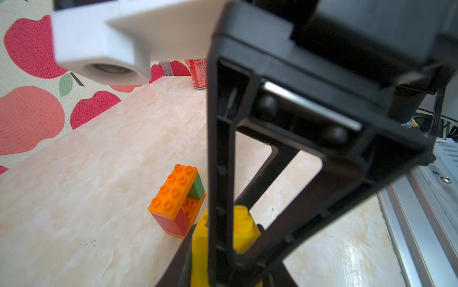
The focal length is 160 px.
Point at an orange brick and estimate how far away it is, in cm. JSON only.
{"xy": [164, 207], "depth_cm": 17.1}
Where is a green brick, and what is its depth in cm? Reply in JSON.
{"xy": [196, 191], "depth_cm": 21.8}
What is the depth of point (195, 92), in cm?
55.6
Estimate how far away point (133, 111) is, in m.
0.51
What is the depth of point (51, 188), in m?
0.31
